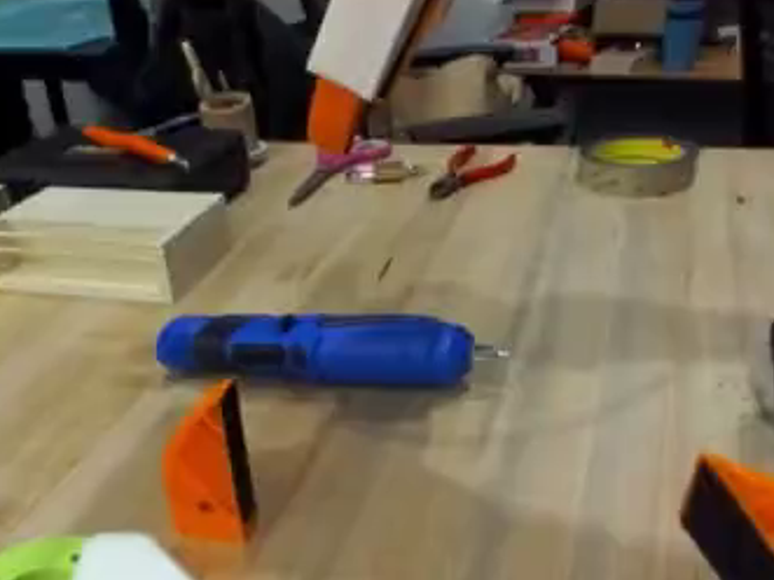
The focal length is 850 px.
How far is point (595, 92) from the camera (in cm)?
194.5
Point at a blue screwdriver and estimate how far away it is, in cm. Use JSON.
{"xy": [319, 349], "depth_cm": 52.6}
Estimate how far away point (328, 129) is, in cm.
39.7
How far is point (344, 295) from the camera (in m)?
0.660
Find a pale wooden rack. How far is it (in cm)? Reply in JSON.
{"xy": [97, 239], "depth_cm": 69.4}
